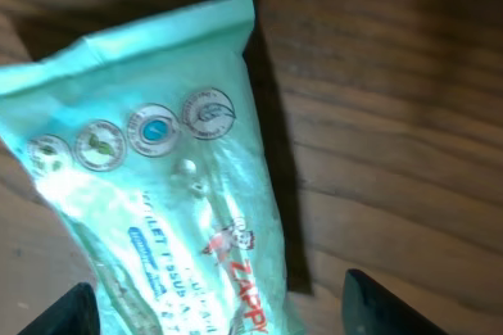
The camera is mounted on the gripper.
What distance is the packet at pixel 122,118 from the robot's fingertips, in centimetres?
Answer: About 5.4 cm
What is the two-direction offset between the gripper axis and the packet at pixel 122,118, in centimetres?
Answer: Left by 2.3 cm / up by 3.4 cm
